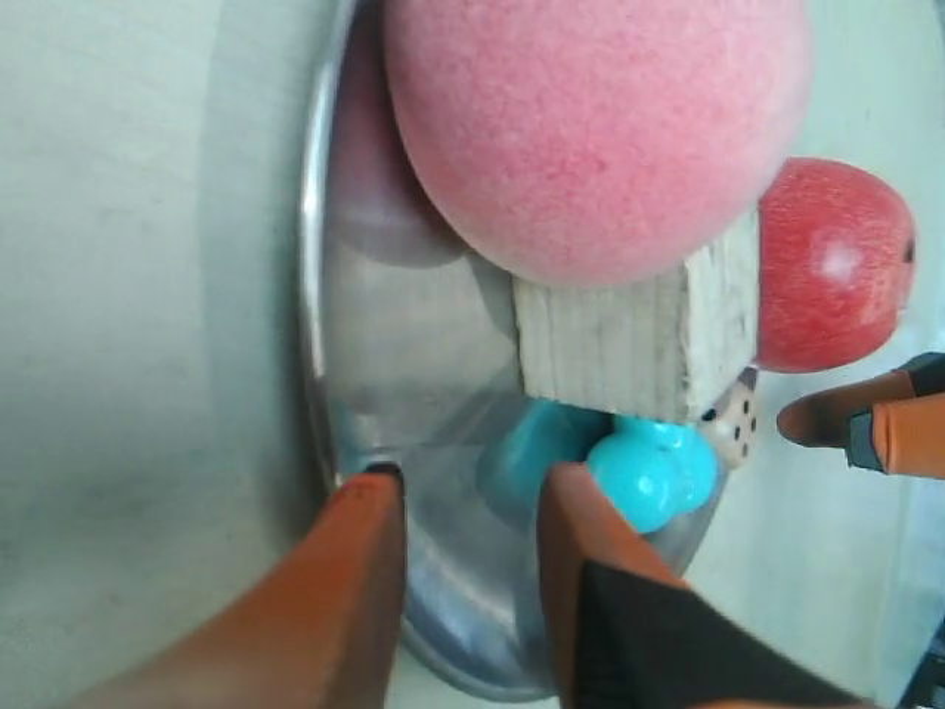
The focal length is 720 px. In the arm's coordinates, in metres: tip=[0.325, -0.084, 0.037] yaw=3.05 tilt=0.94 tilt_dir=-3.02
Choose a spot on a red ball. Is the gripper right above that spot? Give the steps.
Red ball: pixel (837, 229)
Going straight down, the gripper lands at: (328, 465)
Gap right in the image ≈ 0.172 m
Gap up in the image ≈ 0.039 m
Image right, in the arm's axes = (cos(yaw), sin(yaw)) = (cos(3.05), sin(3.05)) = (-0.996, 0.091)
Image up, in the arm's axes = (-sin(yaw), cos(yaw)) = (-0.091, -0.996)
Move = gap right × image right + gap up × image up = 0.172 × (-0.996, 0.091) + 0.039 × (-0.091, -0.996) = (-0.175, -0.023) m
New position = tip + move = (0.325, -0.084) + (-0.175, -0.023) = (0.150, -0.107) m
Length of the move = √((-0.175)² + (-0.023)²) = 0.177 m
Lined up (within 0.02 m)? 0.177 ≥ 0.02, so no
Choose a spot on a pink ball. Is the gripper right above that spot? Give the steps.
Pink ball: pixel (588, 139)
Going straight down, the gripper lands at: (328, 465)
Gap right in the image ≈ 0.019 m
Gap up in the image ≈ 0.061 m
Image right, in the arm's axes = (cos(yaw), sin(yaw)) = (cos(3.05), sin(3.05)) = (-0.996, 0.091)
Image up, in the arm's axes = (-sin(yaw), cos(yaw)) = (-0.091, -0.996)
Move = gap right × image right + gap up × image up = 0.019 × (-0.996, 0.091) + 0.061 × (-0.091, -0.996) = (-0.024, -0.059) m
New position = tip + move = (0.325, -0.084) + (-0.024, -0.059) = (0.301, -0.143) m
Length of the move = √((-0.024)² + (-0.059)²) = 0.064 m
Lined up (within 0.02 m)? 0.064 ≥ 0.02, so no
